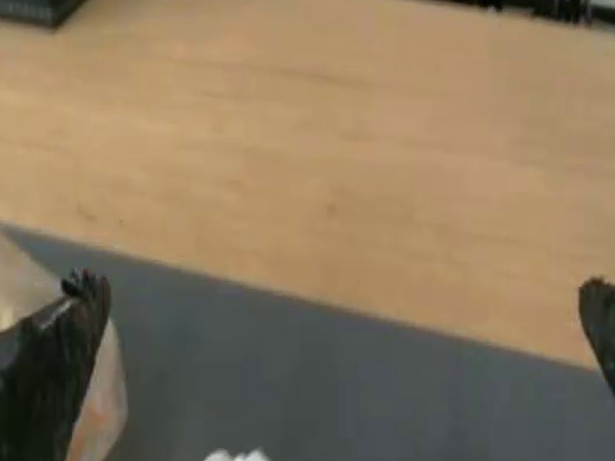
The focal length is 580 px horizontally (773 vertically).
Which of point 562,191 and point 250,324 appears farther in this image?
point 562,191

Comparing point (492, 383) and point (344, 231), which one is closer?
point (492, 383)

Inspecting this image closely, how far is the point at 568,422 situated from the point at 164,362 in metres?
0.151

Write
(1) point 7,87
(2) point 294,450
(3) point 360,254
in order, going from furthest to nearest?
1. (1) point 7,87
2. (3) point 360,254
3. (2) point 294,450

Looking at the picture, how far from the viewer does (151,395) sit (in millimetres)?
205

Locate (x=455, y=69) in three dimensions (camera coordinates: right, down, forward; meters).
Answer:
(0.094, -0.076, 0.374)

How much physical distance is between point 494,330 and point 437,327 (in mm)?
24

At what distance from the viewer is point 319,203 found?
281 mm

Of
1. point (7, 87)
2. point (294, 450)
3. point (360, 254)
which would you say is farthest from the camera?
point (7, 87)

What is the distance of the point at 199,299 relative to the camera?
0.769 ft

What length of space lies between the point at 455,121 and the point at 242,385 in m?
0.188

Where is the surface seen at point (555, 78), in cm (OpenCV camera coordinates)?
(15.8, -7.2, 37.6)

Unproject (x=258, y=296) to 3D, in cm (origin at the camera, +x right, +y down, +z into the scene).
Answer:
(-2.0, 2.1, 23.8)

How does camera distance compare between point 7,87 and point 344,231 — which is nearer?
point 344,231

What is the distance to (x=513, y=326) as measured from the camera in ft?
0.792

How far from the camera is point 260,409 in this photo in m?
0.205

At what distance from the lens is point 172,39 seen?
1.219 feet

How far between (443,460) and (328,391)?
0.045 metres

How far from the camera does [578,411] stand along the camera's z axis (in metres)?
0.214

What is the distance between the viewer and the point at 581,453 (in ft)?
0.669

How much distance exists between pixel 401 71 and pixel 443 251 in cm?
12.9

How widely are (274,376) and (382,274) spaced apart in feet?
0.215

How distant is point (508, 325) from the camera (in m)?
0.242
